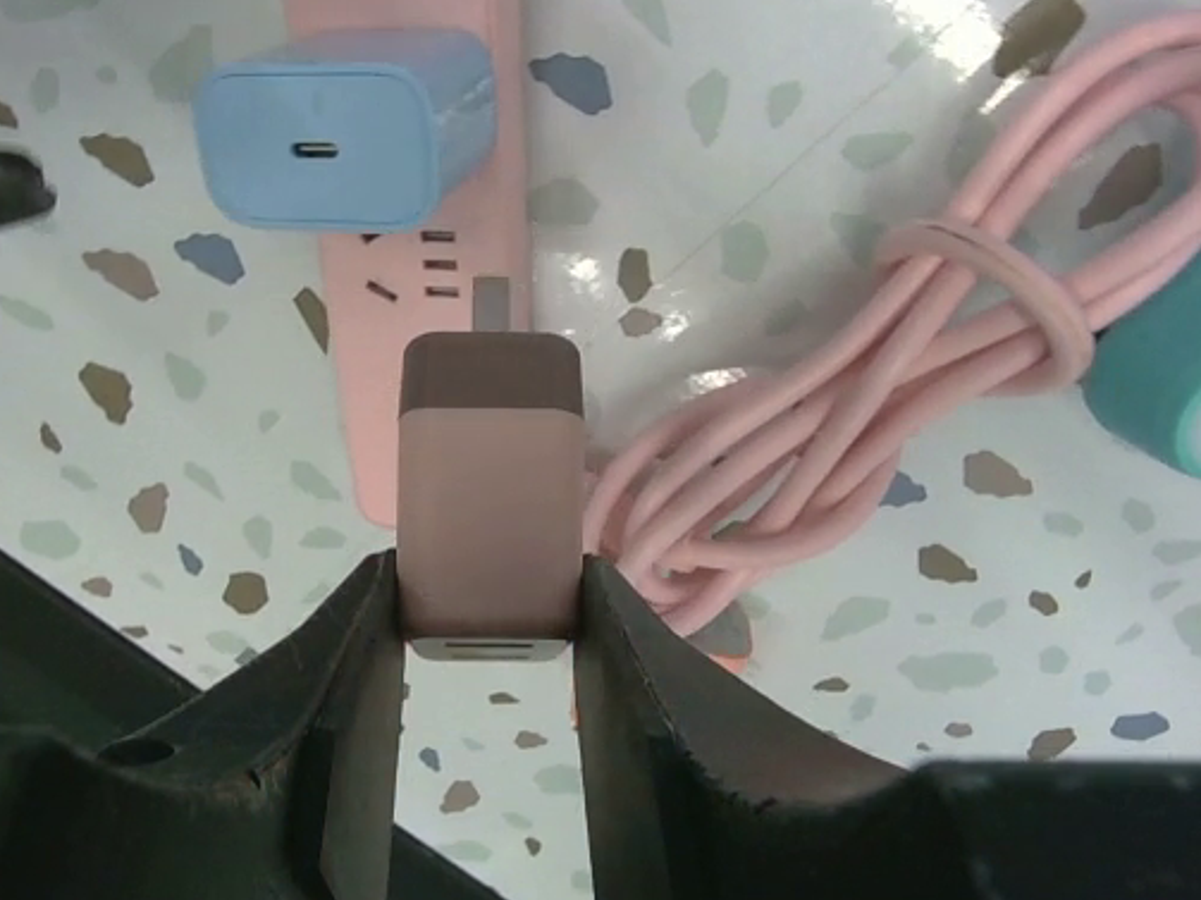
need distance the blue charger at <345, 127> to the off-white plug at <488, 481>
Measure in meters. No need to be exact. 0.07 m.
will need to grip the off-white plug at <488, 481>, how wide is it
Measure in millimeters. 26 mm.
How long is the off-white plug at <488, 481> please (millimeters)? 47 mm.
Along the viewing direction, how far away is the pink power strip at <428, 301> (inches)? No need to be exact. 8 in.
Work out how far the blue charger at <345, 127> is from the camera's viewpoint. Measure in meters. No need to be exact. 0.15 m.
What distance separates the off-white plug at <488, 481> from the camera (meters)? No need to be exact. 0.13 m.
